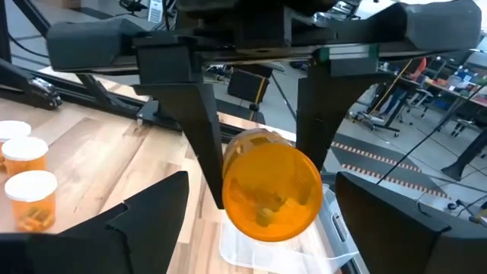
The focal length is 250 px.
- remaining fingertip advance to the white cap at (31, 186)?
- 14.7 cm from the fingertips.
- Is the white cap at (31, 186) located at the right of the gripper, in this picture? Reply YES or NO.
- NO.
